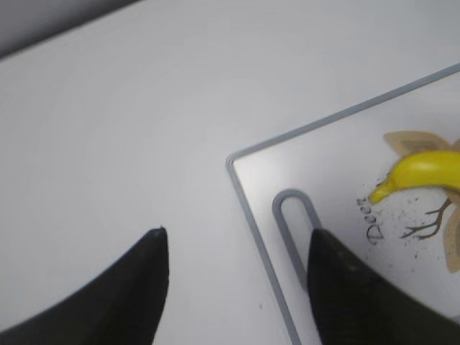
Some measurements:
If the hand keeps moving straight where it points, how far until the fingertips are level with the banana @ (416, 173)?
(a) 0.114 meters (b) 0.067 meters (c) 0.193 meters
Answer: c
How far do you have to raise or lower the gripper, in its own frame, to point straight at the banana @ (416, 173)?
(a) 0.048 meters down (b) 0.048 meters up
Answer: a
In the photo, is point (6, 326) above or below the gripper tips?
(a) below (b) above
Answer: a
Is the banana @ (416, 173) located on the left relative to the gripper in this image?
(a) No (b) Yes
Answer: a
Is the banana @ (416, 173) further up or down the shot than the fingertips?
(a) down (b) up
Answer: b
